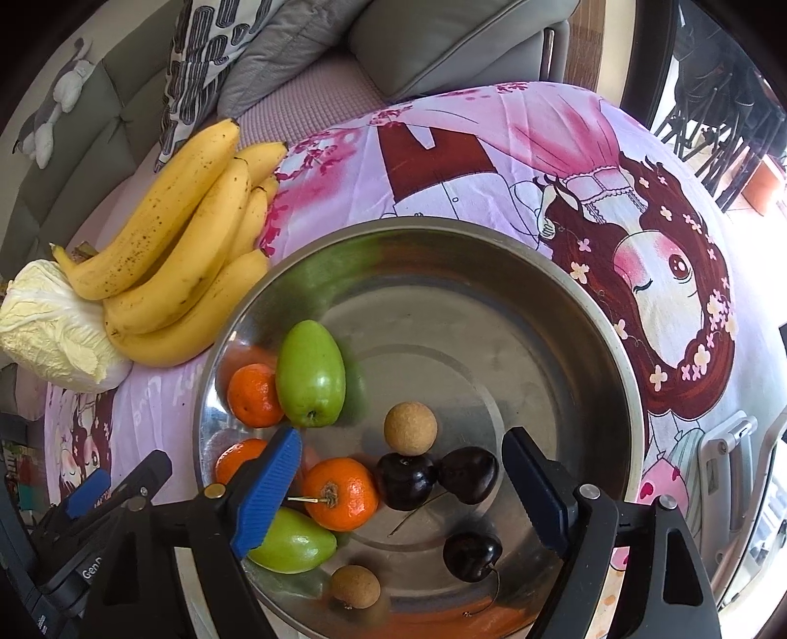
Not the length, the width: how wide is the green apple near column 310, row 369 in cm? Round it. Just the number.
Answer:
4
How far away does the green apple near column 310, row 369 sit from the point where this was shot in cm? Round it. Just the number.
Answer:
14
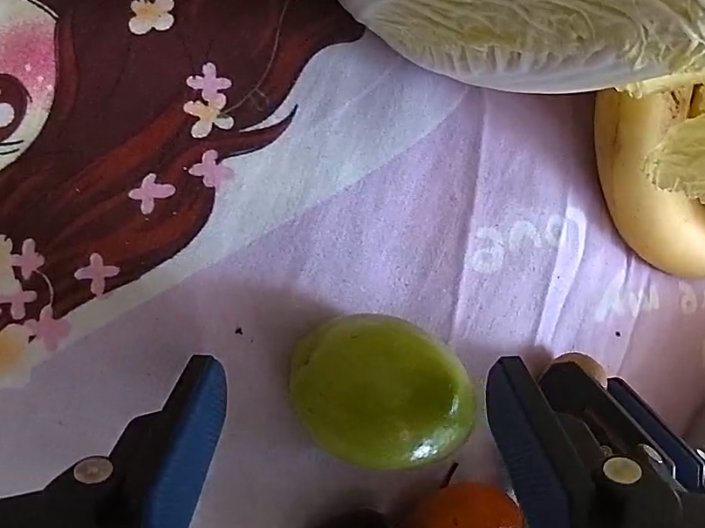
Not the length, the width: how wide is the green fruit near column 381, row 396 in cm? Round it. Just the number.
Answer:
5
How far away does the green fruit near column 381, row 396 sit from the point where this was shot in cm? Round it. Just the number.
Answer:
12
